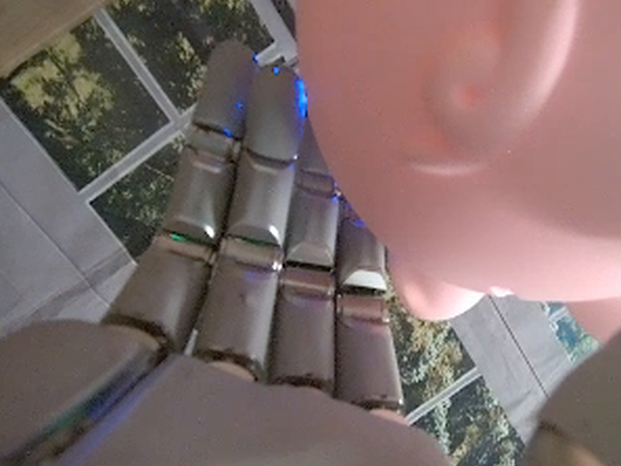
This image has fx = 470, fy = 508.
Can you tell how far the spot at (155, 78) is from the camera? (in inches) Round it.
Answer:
19 in
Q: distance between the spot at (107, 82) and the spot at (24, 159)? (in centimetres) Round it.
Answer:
10 cm
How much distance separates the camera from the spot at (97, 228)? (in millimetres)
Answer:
494 mm
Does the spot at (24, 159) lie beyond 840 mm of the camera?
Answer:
no
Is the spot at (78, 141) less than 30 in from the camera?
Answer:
yes
